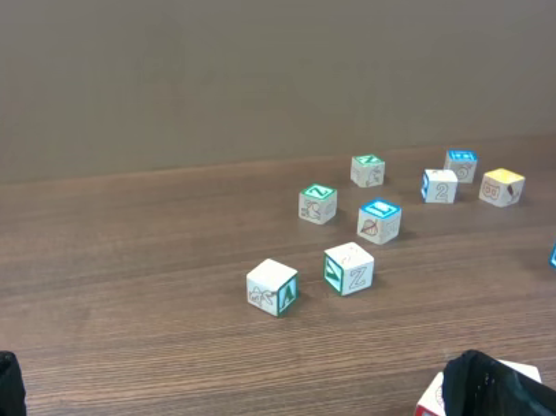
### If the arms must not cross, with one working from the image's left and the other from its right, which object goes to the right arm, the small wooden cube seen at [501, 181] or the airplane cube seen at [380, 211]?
The small wooden cube.

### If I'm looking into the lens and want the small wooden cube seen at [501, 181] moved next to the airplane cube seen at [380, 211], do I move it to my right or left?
Right.

